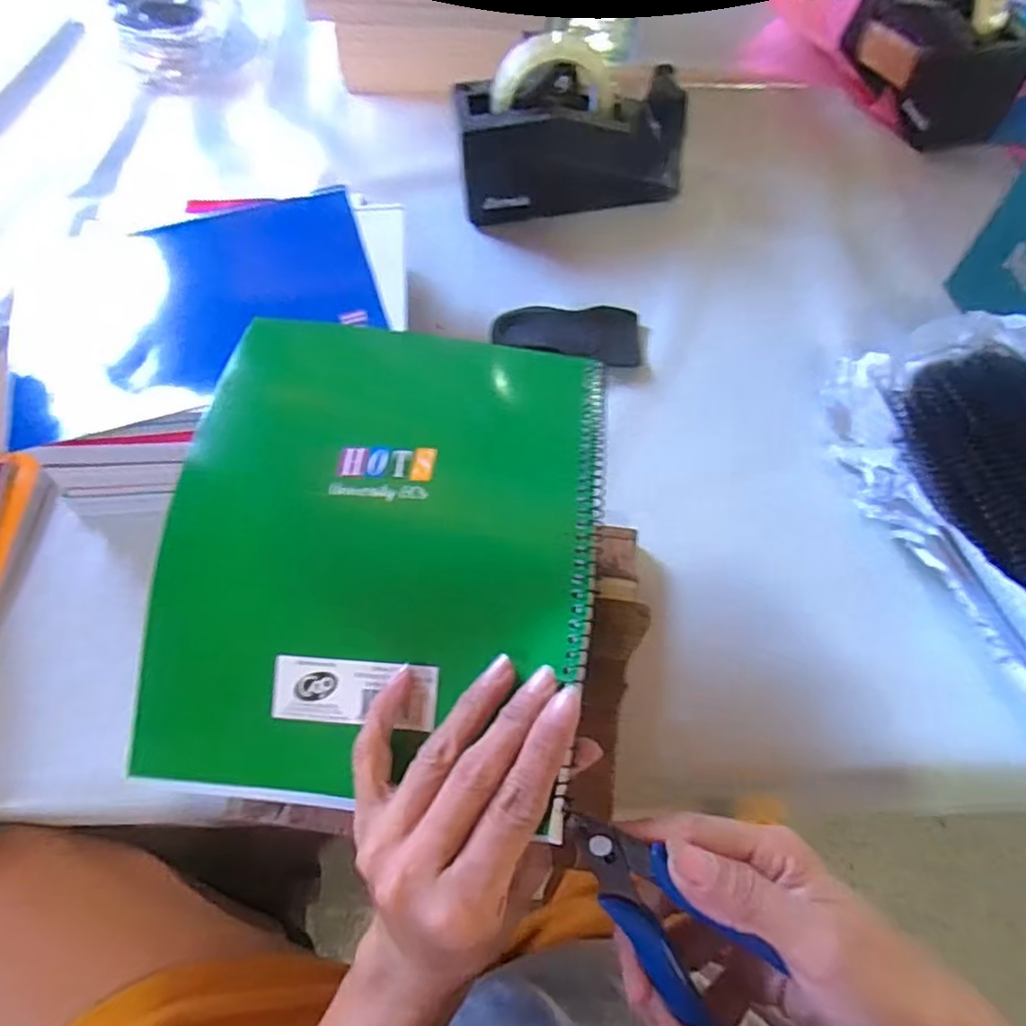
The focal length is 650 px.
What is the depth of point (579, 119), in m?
0.526
